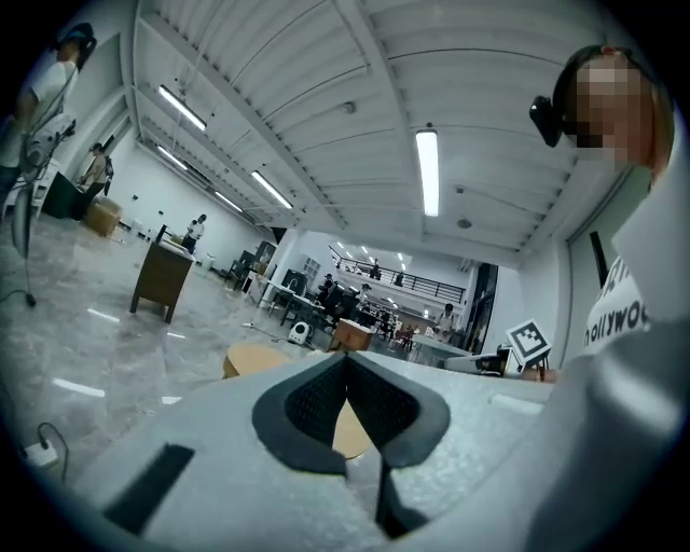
Which is nearer to the camera, would you say: the spot at pixel (x=451, y=161) or the spot at pixel (x=216, y=376)? -> Closer: the spot at pixel (x=216, y=376)
Is distance camera to the table located at (x=253, y=360) smaller than 0.47 m? -> No.
Give me the depth of the spot at pixel (x=386, y=183). -> About 2.32 m from the camera.
Need depth of the spot at pixel (x=277, y=126) from the camera. -> 1.83 m from the camera.
For my depth test, please say which of the spot at pixel (x=247, y=344) and the spot at pixel (x=410, y=155) is the farther object. -> The spot at pixel (x=410, y=155) is the more distant one.
Can you tell how far the spot at pixel (x=223, y=266) is from the camera? -> Roughly 4.71 m.
